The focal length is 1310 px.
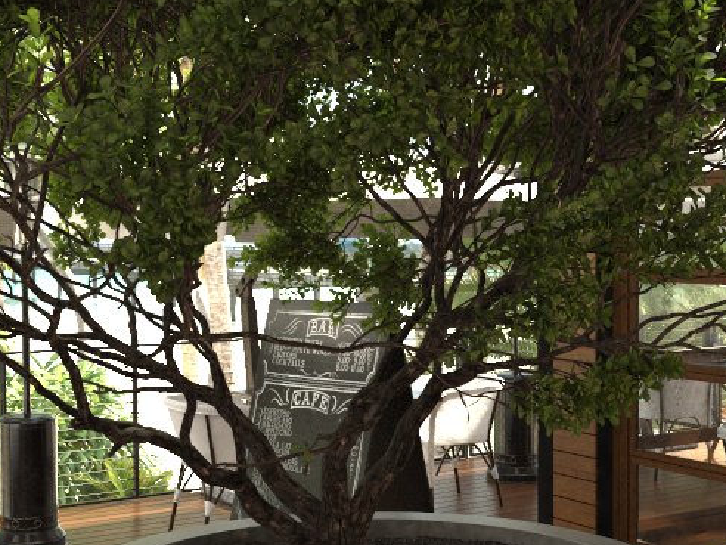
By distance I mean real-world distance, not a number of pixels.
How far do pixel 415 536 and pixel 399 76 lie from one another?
2310mm

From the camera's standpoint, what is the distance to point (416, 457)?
5894mm

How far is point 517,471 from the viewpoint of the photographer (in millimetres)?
8761

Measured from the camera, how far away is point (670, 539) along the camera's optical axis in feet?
20.6

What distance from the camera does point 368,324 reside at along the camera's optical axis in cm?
406

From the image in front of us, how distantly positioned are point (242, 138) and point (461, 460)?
8.06 meters

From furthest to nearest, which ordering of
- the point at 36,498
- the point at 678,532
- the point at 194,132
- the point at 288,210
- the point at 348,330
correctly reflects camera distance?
the point at 36,498, the point at 678,532, the point at 348,330, the point at 288,210, the point at 194,132

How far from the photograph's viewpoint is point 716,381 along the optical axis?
6001 mm

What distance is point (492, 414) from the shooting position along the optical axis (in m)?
8.02

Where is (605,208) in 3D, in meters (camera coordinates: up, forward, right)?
(0.10, 2.04, 0.38)

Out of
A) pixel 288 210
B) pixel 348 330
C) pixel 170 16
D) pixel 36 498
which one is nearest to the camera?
pixel 170 16

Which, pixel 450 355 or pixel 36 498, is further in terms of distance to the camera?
pixel 36 498

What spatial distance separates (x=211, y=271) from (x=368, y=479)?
23282 mm

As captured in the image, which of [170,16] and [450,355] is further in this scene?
[170,16]

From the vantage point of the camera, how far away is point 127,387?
102ft

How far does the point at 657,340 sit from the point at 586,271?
1.21m

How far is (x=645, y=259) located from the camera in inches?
80.3

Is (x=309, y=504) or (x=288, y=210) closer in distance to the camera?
(x=309, y=504)

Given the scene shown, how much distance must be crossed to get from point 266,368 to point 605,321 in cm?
417

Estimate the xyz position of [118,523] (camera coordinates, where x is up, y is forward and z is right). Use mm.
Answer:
(-1471, 7647, -1433)

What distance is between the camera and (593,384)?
2128 millimetres

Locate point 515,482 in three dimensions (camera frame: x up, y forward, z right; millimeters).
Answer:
(-1399, 8744, 1019)

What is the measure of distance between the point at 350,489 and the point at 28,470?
219cm
